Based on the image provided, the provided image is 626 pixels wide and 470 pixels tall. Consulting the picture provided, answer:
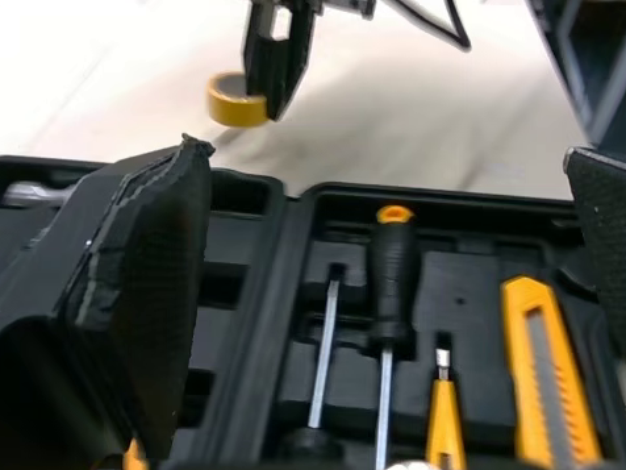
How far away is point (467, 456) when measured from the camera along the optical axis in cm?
20.1

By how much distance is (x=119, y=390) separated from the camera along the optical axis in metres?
0.065

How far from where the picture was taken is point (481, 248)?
0.876ft

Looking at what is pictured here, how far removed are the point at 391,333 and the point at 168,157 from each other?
0.526 feet

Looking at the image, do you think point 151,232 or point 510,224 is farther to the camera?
point 510,224

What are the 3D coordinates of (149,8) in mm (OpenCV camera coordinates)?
(-167, -231, 528)

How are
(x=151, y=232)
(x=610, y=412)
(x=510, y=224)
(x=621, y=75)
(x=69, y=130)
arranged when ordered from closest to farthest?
(x=151, y=232) < (x=610, y=412) < (x=510, y=224) < (x=69, y=130) < (x=621, y=75)

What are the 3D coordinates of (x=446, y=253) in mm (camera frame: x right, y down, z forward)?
(68, 9, 260)

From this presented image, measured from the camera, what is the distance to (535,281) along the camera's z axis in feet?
0.795

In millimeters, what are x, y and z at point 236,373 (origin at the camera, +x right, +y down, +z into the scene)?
(-31, 56, 218)

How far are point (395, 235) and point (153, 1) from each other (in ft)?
1.394

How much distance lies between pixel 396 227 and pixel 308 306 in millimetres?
59

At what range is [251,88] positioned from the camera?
301mm

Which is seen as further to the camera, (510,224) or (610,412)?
(510,224)

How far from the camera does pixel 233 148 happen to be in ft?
1.133

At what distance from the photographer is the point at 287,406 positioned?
21.0 cm

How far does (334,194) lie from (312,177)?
52mm

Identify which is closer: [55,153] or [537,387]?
[537,387]

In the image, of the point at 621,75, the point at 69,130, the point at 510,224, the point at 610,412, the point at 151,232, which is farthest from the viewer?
the point at 621,75

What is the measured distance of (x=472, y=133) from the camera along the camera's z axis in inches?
14.16

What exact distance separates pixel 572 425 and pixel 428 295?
0.266 feet

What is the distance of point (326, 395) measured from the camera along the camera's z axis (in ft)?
0.693

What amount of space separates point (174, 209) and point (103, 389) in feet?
0.082
